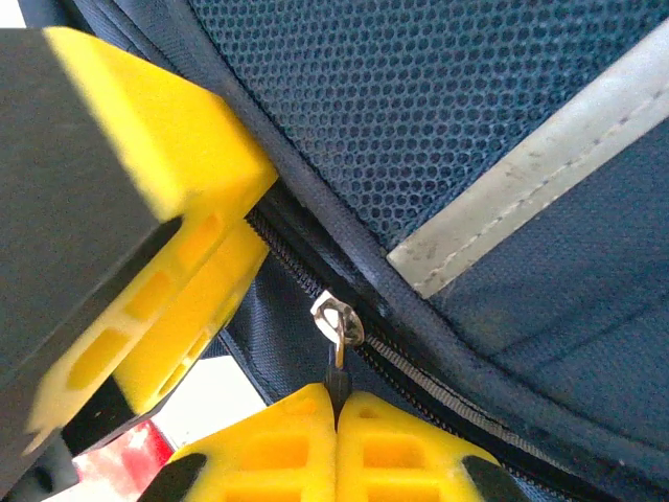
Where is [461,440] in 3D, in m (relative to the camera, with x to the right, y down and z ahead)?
(0.021, 0.031, 0.068)

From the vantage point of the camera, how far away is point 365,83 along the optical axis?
0.238ft

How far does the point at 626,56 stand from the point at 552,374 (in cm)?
5.5

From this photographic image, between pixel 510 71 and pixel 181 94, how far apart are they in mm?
52

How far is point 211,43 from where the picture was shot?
91 mm

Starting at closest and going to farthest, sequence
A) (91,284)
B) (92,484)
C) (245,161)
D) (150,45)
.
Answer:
(91,284)
(245,161)
(150,45)
(92,484)

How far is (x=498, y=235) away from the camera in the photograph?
0.229 ft

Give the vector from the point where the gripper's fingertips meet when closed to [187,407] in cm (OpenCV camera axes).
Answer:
(-7.0, 3.6, 10.0)

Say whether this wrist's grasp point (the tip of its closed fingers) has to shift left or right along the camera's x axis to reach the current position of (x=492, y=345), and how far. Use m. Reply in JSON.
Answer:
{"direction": "right", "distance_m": 0.031}

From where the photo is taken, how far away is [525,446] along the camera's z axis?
83 mm

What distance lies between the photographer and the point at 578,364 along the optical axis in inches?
2.97

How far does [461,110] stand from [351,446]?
2.27 inches

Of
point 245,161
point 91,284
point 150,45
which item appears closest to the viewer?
point 91,284

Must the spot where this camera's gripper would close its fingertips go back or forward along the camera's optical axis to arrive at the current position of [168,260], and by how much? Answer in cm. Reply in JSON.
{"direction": "back", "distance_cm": 3.5}

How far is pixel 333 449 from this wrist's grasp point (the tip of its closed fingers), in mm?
28

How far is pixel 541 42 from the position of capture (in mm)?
62

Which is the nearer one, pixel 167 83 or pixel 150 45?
pixel 167 83

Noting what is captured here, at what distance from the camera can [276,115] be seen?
0.285ft

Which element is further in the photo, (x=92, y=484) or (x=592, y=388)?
(x=92, y=484)

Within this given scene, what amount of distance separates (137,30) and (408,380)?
11.3cm

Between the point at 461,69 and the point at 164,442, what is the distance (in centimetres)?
20.0

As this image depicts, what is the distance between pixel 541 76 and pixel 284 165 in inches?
1.91

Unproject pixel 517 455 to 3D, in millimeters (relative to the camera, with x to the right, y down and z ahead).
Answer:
(38, 42, 85)

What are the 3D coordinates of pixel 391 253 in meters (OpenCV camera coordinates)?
(0.011, 0.000, 0.079)

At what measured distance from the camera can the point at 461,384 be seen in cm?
8.4

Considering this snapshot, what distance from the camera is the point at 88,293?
0.149 feet

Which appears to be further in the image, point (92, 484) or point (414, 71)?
point (92, 484)
